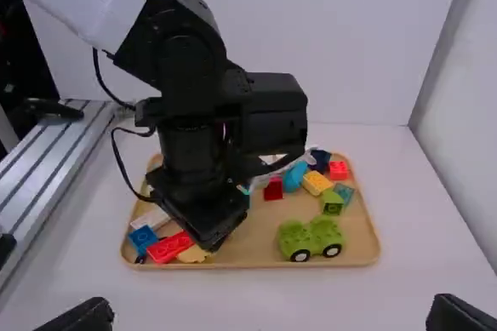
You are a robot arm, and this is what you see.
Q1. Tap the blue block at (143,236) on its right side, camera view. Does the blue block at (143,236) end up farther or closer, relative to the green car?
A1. farther

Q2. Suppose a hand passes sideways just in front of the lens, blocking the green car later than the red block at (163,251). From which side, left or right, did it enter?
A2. left

